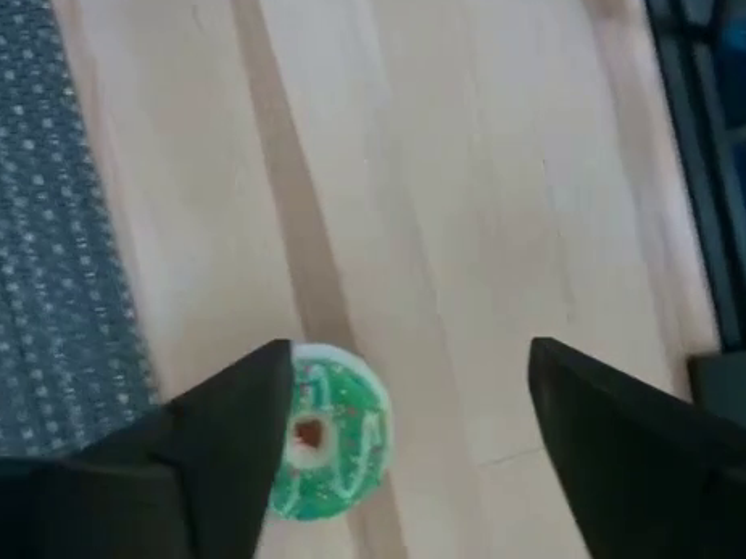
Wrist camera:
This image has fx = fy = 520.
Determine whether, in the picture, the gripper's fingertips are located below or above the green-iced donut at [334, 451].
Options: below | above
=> above
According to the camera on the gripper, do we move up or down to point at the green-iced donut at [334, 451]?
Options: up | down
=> down
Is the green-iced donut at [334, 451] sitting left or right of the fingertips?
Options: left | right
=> left
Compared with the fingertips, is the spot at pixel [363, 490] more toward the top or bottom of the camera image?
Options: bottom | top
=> bottom
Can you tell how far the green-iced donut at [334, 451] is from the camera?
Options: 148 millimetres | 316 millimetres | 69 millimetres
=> 148 millimetres
